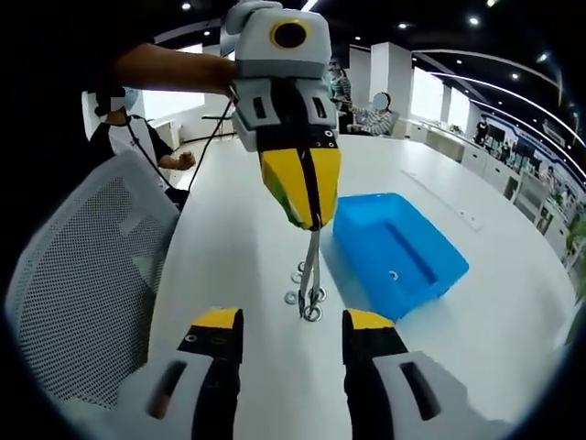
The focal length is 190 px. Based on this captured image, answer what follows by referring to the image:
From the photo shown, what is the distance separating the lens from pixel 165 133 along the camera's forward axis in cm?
297.5

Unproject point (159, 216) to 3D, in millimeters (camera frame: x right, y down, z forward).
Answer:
(-233, -12, 276)

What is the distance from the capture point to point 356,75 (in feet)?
10.773

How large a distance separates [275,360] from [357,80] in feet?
16.015

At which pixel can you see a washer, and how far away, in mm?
(311,313), 177 mm

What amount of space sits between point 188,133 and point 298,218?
4.754 metres

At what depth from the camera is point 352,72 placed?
3.246m

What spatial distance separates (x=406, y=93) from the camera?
3.108 meters

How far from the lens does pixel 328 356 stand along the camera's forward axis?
0.142 meters

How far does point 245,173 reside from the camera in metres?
0.448

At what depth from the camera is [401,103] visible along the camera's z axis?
3248 millimetres

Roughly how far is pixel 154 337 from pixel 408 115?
16.861ft

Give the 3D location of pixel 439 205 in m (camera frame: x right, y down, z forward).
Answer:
(0.333, -0.041, 0.355)

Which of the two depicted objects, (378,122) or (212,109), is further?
(212,109)

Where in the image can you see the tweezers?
[313,267]

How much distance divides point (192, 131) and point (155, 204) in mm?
4457

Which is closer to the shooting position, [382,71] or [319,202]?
[319,202]

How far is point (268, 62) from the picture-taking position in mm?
109

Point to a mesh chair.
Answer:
(81,292)

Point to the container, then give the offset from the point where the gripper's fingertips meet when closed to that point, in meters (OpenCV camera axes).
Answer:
(431,248), offset (0.178, -0.028, 0.084)

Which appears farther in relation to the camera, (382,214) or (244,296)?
(382,214)
